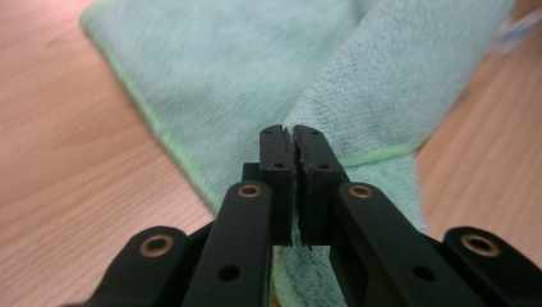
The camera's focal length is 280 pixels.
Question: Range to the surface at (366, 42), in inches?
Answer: 4.3 inches

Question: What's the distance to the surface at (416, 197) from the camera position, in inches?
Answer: 4.6 inches

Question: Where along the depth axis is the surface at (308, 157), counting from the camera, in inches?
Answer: 3.2 inches

